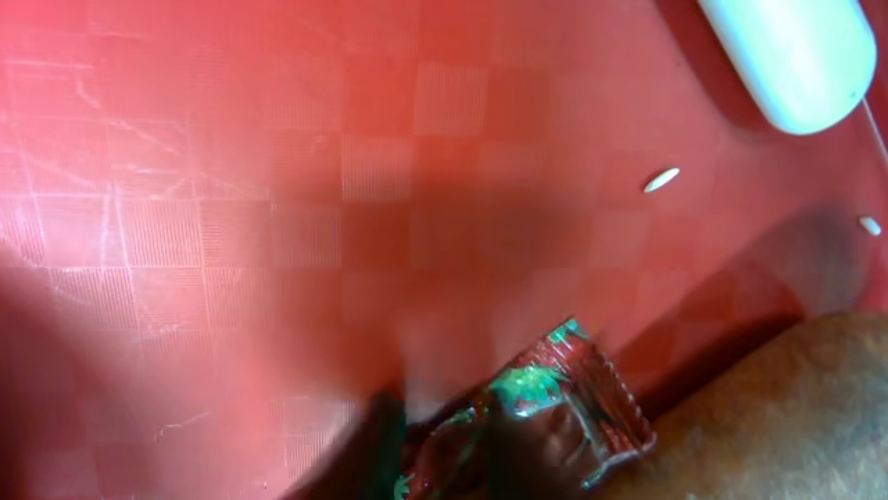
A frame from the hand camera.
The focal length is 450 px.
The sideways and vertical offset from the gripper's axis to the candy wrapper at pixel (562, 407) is 0.025m to the right and 0.004m up.
